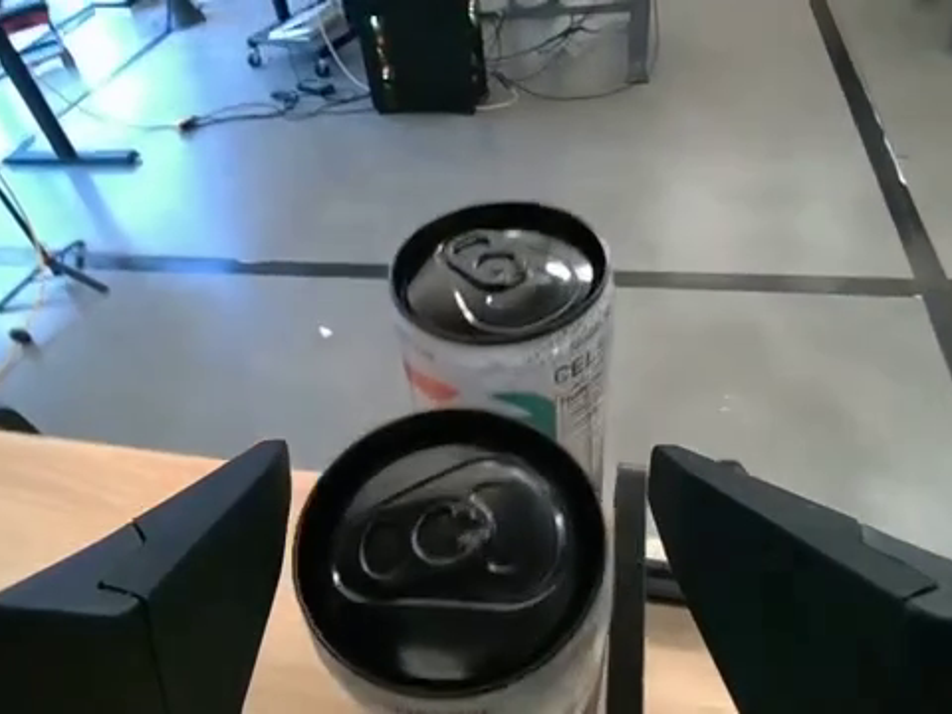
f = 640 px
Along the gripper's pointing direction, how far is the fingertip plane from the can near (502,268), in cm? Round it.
6 cm
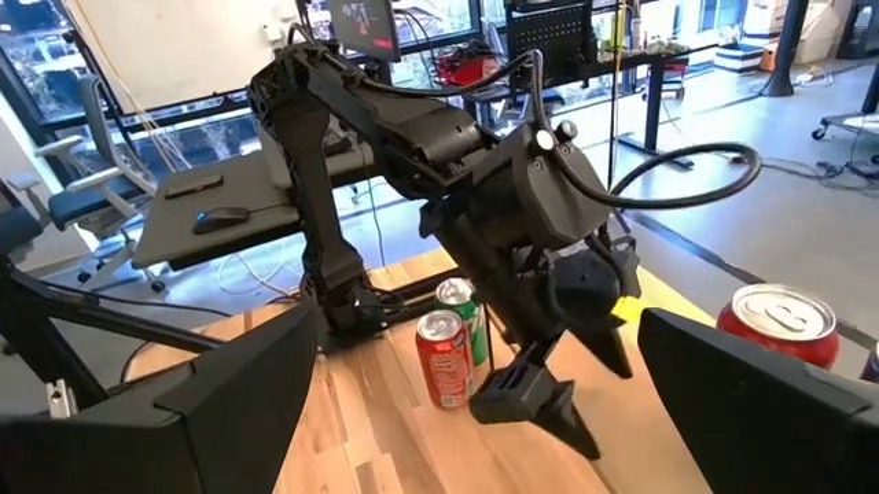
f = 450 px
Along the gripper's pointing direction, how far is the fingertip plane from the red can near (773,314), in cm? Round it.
15 cm
